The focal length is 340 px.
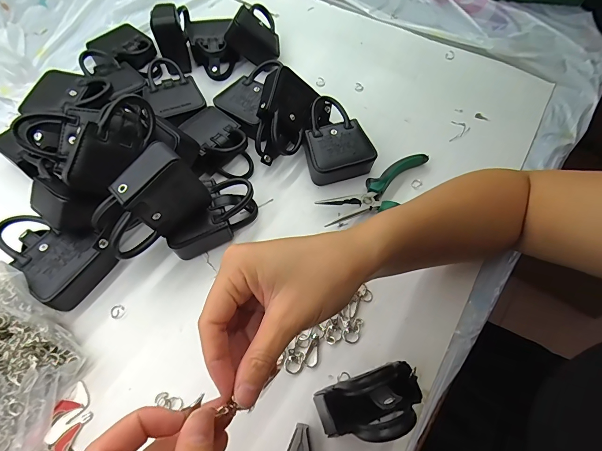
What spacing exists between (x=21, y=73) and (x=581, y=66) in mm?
812

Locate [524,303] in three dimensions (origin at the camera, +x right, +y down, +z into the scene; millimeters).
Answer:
(560, 195, 853)

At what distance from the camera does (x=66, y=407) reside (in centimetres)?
29.0

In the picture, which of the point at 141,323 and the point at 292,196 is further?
the point at 292,196

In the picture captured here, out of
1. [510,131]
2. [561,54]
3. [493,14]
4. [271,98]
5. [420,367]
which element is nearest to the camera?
[420,367]

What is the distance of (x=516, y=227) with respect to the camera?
300mm

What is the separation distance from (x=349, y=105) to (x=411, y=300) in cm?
29.3

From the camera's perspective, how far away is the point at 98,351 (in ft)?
1.037

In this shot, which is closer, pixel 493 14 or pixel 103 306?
pixel 103 306

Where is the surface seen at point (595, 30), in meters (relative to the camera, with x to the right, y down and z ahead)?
(0.513, -0.341, 0.592)

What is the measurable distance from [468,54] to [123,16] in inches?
22.42

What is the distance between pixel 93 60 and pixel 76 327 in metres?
0.390

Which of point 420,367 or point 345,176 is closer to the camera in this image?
point 420,367

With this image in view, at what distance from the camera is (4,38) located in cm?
51.6

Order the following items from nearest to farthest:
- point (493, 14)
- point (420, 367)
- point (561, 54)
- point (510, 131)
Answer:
point (420, 367) < point (510, 131) < point (561, 54) < point (493, 14)

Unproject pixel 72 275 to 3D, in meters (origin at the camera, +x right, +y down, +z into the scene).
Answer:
(-0.214, 0.047, 0.319)

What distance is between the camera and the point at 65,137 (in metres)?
0.335

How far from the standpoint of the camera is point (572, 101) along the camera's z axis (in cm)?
48.2

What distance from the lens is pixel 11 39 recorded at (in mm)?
525

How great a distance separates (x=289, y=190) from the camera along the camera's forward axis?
1.337 feet

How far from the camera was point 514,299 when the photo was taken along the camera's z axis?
0.860m

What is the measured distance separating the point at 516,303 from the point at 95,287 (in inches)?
36.41

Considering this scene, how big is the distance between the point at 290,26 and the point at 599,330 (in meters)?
0.961
